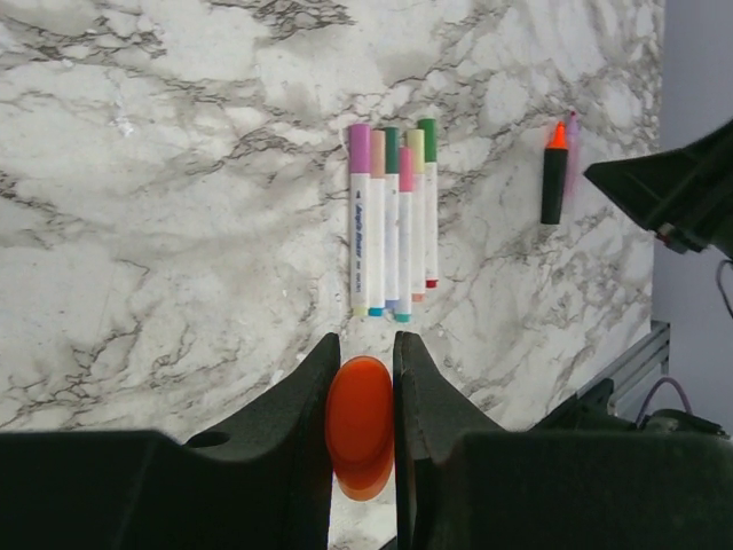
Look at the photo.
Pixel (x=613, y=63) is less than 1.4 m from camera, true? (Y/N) Y
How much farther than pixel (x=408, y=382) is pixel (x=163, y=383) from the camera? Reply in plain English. Around 0.16 m, I think.
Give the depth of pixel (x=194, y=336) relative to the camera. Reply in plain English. Around 0.26 m.
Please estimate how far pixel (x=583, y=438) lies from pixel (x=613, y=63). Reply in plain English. Just about 0.64 m.
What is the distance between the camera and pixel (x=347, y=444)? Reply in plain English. Its depth is about 0.11 m.
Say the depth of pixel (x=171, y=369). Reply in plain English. Close to 0.26 m.
